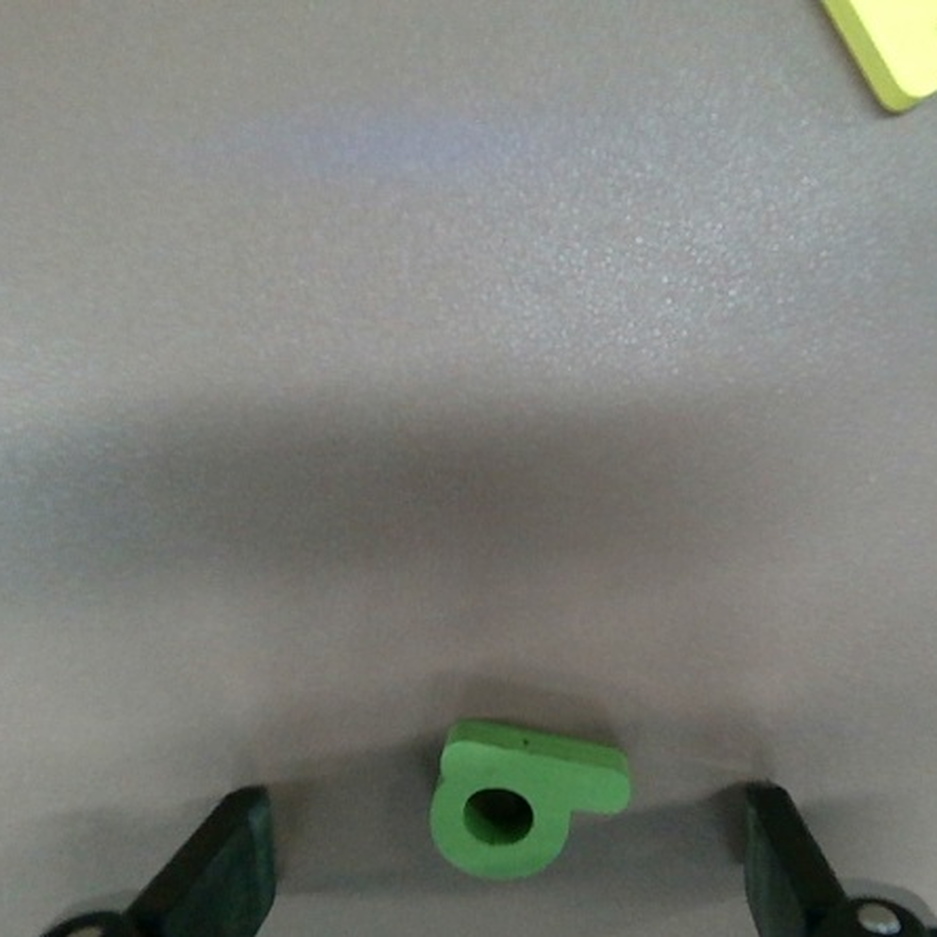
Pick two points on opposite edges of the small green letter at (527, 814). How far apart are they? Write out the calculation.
Actual span ≈ 2.5 cm
Edges: (515, 876), (543, 734)
Span in the image = √((543 - 515)² + (876 - 734)²) = 145 px
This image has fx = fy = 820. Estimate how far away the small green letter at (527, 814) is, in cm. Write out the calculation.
Distance = focal length × actual span / span in the image = 820 × 2.5 / 145 = 14.1 cm
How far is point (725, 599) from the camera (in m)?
0.137
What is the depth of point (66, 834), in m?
0.140
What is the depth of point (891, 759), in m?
0.143
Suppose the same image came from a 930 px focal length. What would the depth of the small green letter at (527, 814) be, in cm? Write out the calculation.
Distance = focal length × actual span / span in the image = 930 × 2.5 / 145 = 16.0 cm
